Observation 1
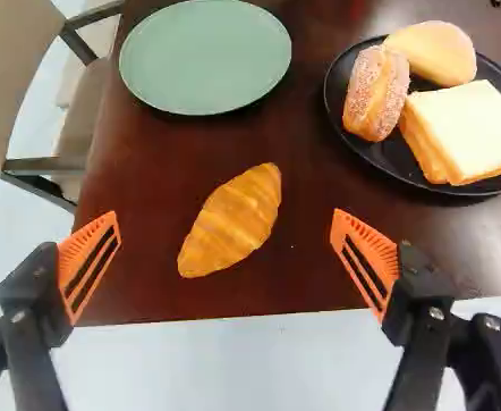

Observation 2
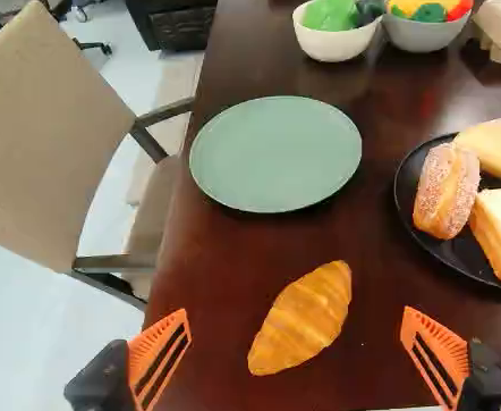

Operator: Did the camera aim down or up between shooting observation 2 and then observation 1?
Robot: down
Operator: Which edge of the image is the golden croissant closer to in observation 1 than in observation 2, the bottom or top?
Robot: top
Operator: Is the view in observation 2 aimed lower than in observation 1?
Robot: no
